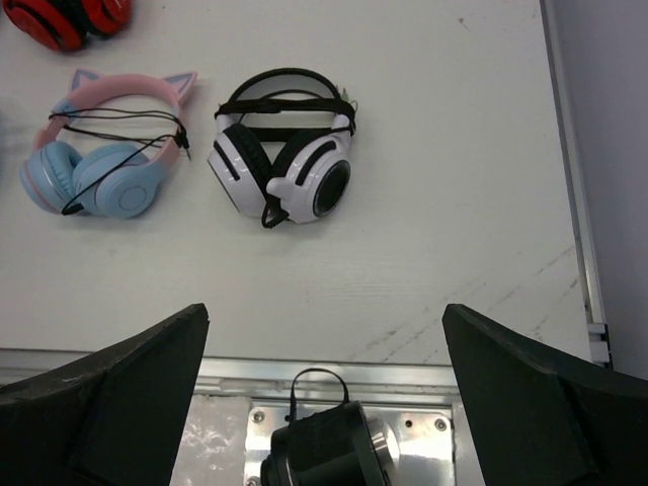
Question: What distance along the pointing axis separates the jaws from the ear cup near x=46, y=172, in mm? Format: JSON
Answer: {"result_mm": 258}

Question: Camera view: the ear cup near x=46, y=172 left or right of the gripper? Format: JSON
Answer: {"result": "left"}

